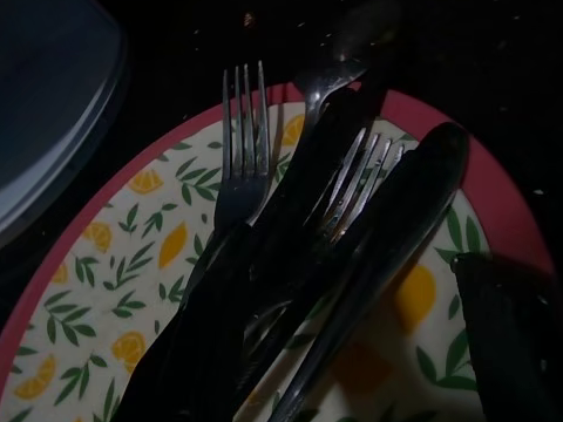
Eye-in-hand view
further back: the point at (479, 202) or the point at (138, 346): the point at (138, 346)
the plate near (106, 312) range from camera: 19 centimetres
camera-nearest of the point at (334, 117) and the point at (411, 272): the point at (411, 272)
range the plate near (106, 312) to the point at (411, 272): 13 centimetres
foreground pick, the point at (479, 292) vs the point at (544, 399): the point at (544, 399)
